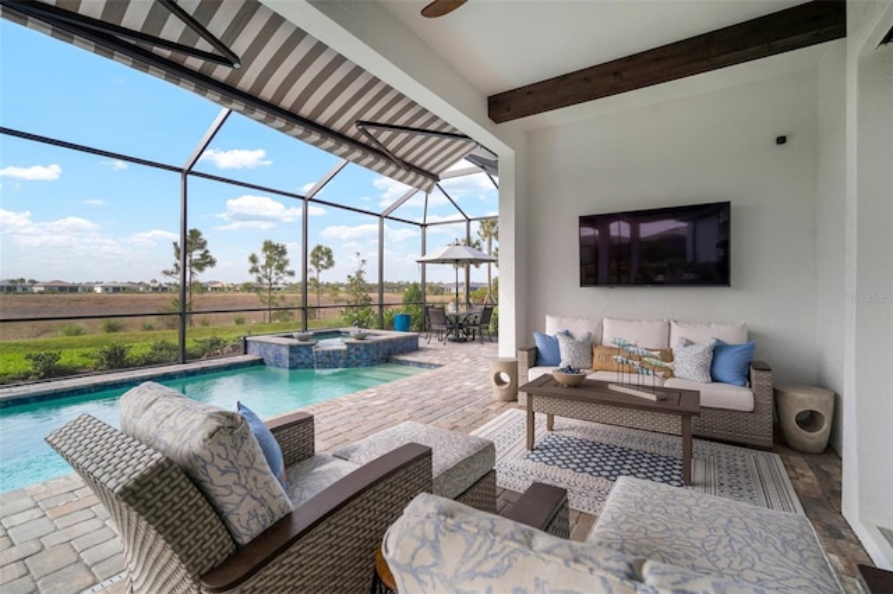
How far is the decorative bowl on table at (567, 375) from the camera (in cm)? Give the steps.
Endpoints: (552, 372), (585, 379)
Real size: about 27.7 cm
Size in pixels = sqrt((585 - 552)^2 + (379 - 372)^2) = 34 px
Focal length: about 390 px
Depth = focal length * real size / size in pixels = 390 * 27.7 / 34 = 317.7 cm
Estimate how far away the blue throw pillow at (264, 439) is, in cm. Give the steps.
Endpoints: (236, 401), (285, 486)
Real size: about 38.6 cm
Size in pixels = sqrt((285 - 236)^2 + (486 - 401)^2) = 98 px
Depth = focal length * real size / size in pixels = 390 * 38.6 / 98 = 153.6 cm
